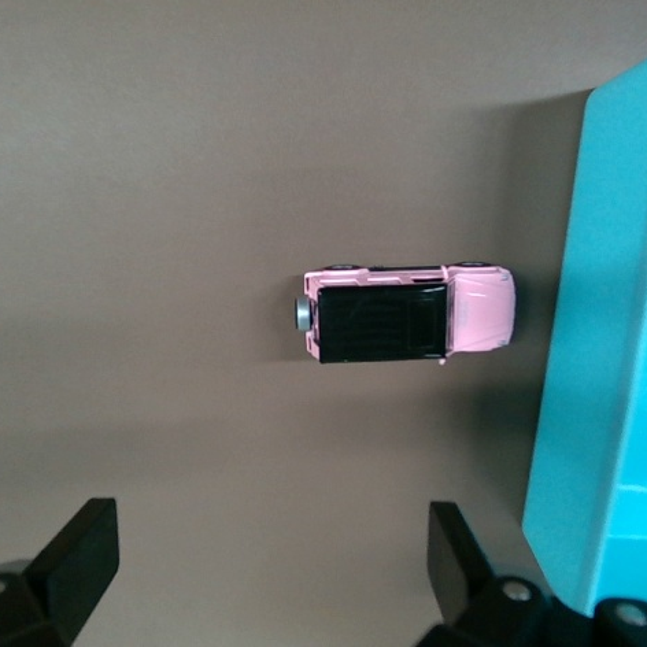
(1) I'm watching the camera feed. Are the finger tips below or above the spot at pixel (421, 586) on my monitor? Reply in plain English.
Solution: In the photo, the finger tips are above the spot at pixel (421, 586).
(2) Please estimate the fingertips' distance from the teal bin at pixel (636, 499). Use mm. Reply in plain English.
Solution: Measured at the fingertips, my distance to the teal bin at pixel (636, 499) is 323 millimeters.
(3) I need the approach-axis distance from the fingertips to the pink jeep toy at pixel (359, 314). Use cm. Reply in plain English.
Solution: The approach depth from the fingertips to the pink jeep toy at pixel (359, 314) is about 13.5 centimeters.
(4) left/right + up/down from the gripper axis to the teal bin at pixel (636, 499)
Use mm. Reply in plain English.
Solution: Aligning the claw with the teal bin at pixel (636, 499) in the tool frame takes 241 millimeters right and 90 millimeters down.
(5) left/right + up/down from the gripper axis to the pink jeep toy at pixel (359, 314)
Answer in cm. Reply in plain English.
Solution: To center the pink jeep toy at pixel (359, 314) on the tool axis, the gripper moves 3.8 centimeters right and 4.8 centimeters up.
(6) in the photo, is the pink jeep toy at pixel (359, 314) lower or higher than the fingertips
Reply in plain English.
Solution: The pink jeep toy at pixel (359, 314) is higher in the photo.
